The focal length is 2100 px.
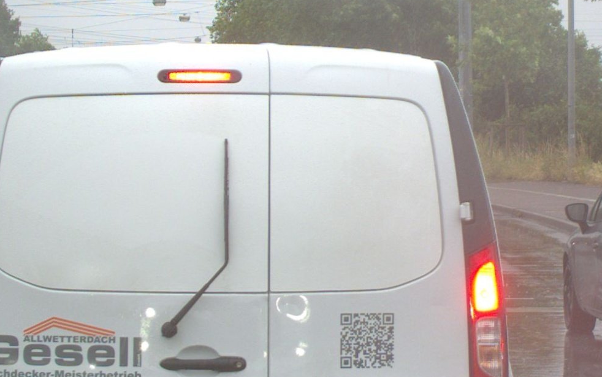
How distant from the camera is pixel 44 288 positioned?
5787mm

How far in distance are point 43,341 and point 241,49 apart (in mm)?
968

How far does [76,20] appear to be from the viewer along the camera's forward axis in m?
5.75

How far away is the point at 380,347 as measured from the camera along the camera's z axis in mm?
5775

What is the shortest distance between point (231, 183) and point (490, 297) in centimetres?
116

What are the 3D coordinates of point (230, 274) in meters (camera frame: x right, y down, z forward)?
(-0.19, 0.23, 5.77)

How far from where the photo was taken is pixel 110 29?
5805 millimetres

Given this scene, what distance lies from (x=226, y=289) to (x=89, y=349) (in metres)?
0.41

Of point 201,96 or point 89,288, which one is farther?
point 201,96

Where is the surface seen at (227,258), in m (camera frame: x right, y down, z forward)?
(-0.20, 0.19, 5.75)

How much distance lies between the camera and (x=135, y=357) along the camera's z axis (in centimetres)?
576

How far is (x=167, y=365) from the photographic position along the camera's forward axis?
574 centimetres

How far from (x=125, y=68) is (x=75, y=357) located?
81cm

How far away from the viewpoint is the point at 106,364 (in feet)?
18.9

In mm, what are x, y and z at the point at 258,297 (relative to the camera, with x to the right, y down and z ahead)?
(-117, 295, 5747)

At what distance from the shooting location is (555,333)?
19.2ft

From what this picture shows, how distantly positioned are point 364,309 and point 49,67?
3.64 ft

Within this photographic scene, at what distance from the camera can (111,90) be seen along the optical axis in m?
5.83

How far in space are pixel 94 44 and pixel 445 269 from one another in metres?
1.15

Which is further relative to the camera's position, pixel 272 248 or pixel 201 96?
pixel 201 96

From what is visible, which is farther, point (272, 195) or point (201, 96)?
point (201, 96)
